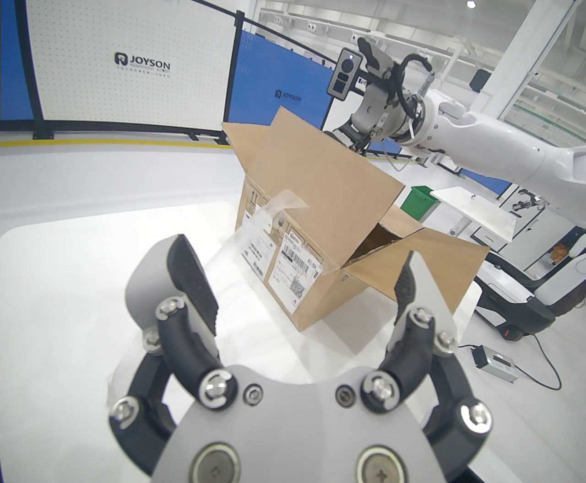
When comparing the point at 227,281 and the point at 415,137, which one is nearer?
the point at 415,137

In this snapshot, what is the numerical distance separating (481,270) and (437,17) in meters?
6.668

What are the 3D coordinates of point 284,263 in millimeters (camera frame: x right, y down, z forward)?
(-23, 36, 359)

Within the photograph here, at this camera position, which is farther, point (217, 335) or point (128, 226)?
point (128, 226)

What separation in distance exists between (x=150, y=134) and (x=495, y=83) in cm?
751.8

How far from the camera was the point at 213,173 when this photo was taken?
1916 millimetres

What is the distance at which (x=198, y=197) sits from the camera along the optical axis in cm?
160.4

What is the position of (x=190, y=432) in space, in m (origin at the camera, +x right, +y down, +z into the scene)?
(-0.028, 0.048, 0.052)

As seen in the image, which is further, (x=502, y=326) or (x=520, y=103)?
(x=520, y=103)

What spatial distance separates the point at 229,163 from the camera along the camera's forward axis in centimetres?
215.9

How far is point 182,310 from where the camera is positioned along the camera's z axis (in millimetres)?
74

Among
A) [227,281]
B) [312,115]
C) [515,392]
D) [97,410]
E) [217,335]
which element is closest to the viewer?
[97,410]

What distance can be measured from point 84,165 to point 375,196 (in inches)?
80.05

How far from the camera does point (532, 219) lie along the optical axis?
2.322 metres

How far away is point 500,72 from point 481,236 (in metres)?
5.229

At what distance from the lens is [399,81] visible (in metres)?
0.252

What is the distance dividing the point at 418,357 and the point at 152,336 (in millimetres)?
89

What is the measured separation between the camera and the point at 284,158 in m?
0.328

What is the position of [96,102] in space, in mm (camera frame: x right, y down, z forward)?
(-1611, -1104, 1604)

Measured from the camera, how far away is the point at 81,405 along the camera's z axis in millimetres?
215

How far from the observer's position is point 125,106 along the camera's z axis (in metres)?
1.739

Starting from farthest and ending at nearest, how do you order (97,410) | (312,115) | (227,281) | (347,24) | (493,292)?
(347,24) → (312,115) → (493,292) → (227,281) → (97,410)

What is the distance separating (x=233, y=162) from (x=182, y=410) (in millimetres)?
2261
